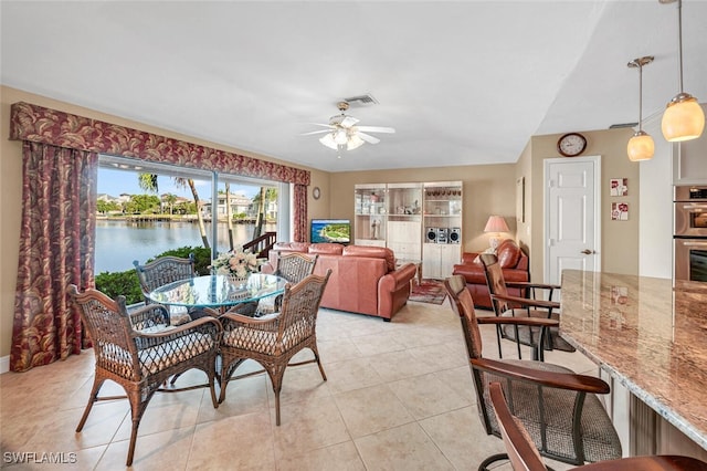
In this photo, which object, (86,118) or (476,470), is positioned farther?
(86,118)

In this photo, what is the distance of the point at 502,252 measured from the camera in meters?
4.48

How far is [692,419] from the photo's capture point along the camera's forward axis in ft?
2.11

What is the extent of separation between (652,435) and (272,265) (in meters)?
4.22

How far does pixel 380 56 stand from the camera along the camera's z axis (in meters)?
2.22

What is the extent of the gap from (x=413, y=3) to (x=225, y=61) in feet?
4.77

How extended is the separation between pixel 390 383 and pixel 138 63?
10.5 feet

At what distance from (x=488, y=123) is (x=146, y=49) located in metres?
3.47

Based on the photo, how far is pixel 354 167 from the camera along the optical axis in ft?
22.3

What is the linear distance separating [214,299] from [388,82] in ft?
7.48

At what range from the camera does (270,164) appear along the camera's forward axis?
5.37 meters

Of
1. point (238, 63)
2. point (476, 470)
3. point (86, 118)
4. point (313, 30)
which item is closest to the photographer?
point (476, 470)

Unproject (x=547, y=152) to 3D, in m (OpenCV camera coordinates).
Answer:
(2.61, -1.12, 4.04)

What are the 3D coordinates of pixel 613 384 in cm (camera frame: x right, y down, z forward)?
(117, 67, 135)

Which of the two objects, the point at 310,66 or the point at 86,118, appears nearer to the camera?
the point at 310,66

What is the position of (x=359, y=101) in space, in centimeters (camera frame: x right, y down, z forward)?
(6, -135, 301)

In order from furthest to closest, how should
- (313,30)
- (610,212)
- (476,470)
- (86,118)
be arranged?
(610,212)
(86,118)
(313,30)
(476,470)

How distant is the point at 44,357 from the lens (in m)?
2.67

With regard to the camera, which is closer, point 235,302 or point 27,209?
point 235,302

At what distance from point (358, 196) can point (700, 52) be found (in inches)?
216

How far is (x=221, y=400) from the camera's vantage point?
7.09 ft

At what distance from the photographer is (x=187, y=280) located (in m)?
2.80

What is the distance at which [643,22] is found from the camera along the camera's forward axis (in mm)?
1754
